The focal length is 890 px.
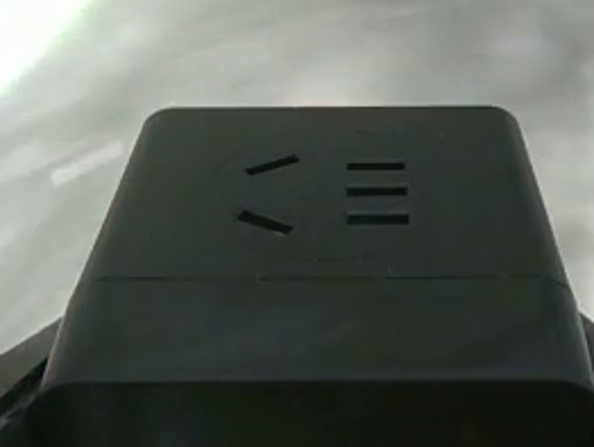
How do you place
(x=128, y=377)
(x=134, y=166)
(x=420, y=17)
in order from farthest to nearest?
(x=420, y=17) → (x=134, y=166) → (x=128, y=377)

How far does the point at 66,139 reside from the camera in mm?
243

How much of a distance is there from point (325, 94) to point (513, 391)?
152 millimetres

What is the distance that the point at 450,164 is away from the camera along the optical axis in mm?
122

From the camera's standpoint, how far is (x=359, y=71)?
227 mm

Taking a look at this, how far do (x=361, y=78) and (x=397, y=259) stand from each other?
132 mm

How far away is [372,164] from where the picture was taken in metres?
0.122

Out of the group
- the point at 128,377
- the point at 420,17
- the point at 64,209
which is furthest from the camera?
the point at 64,209

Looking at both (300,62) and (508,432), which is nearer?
(508,432)

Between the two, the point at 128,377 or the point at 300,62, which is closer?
the point at 128,377

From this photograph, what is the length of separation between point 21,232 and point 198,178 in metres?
0.152

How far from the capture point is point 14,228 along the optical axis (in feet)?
0.843

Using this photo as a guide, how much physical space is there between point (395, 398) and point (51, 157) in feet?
0.585

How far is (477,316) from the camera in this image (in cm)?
9.3

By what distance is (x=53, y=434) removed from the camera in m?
0.095

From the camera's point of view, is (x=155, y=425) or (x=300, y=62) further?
(x=300, y=62)

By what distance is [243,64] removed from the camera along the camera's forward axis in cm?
22.9

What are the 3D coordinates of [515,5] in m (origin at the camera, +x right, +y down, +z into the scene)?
(0.054, -0.054, 0.215)

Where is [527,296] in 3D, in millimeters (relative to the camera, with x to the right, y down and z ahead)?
(25, 8, 96)

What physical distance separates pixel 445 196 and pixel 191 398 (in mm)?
44

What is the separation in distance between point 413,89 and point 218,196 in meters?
0.123

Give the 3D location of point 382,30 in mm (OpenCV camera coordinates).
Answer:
(22, -48, 221)

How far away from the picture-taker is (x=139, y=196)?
0.116m
